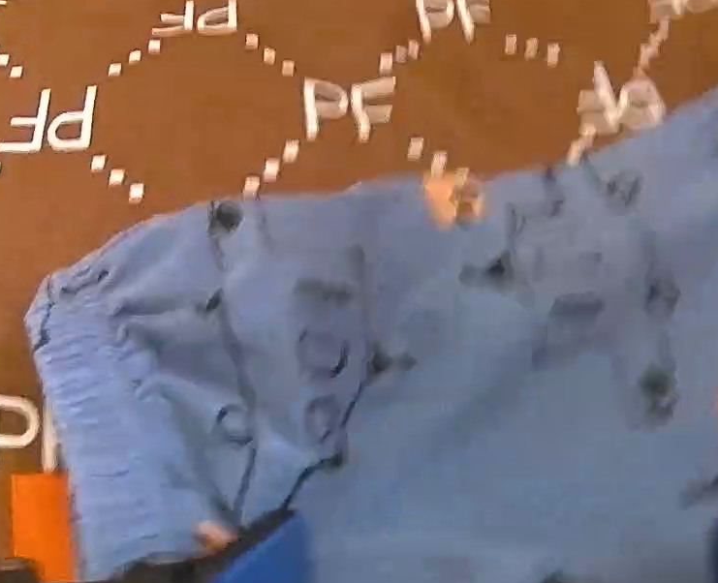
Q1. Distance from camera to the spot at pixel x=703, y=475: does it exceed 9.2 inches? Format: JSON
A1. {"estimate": false}

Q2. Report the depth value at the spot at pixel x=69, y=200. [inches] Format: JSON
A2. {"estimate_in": 8.2}

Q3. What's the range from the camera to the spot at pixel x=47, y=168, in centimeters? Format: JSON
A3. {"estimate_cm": 21.3}

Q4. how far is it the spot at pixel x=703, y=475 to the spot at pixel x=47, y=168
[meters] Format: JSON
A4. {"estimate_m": 0.210}

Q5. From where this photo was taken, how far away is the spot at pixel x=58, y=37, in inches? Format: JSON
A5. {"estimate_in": 9.5}

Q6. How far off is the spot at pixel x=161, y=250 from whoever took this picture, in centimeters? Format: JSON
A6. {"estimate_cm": 18.1}

